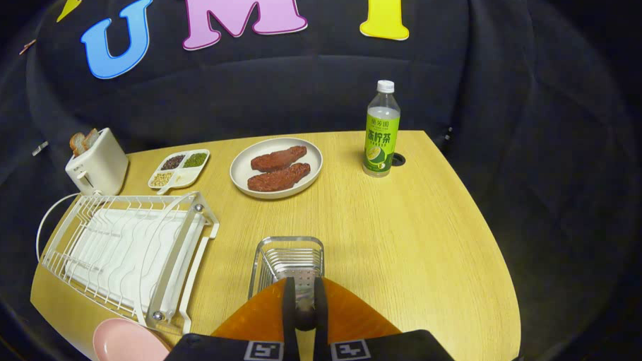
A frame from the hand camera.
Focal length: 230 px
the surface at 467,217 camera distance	36.0 cm.
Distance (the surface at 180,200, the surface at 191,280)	13.9 cm.
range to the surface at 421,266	29.9 cm.
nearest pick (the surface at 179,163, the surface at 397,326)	The surface at 397,326.
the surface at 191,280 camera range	27.2 cm.
